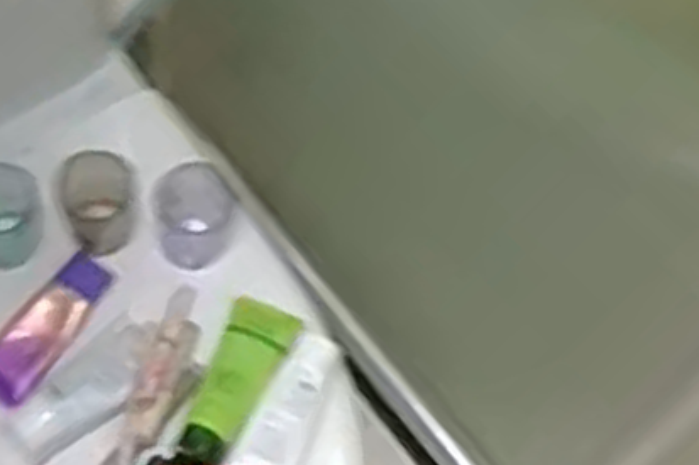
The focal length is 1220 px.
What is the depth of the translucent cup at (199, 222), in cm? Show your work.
Endpoints: (195, 161), (195, 270)
True span ~ 8.8 cm
Span in pixels = 270 - 161 = 109 px
Depth = focal length * true span / span in pixels = 1220 * 8.8 / 109 = 98.5 cm
